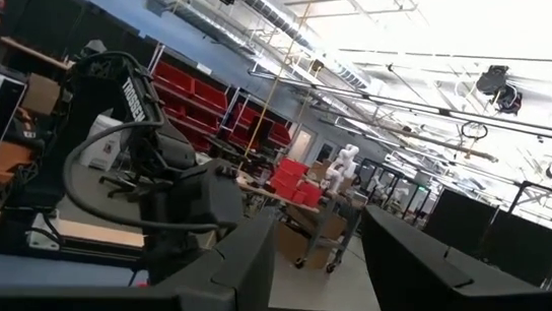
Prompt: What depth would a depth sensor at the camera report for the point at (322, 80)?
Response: 17.1 feet

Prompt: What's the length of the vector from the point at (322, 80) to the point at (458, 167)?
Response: 7.8 feet

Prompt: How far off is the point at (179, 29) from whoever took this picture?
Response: 15.3 feet

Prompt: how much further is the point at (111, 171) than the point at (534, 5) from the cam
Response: 2.7 feet

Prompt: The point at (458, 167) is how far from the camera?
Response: 15.1 feet

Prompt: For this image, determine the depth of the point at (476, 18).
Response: 10.3 feet

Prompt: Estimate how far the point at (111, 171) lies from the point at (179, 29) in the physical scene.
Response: 7.4 feet

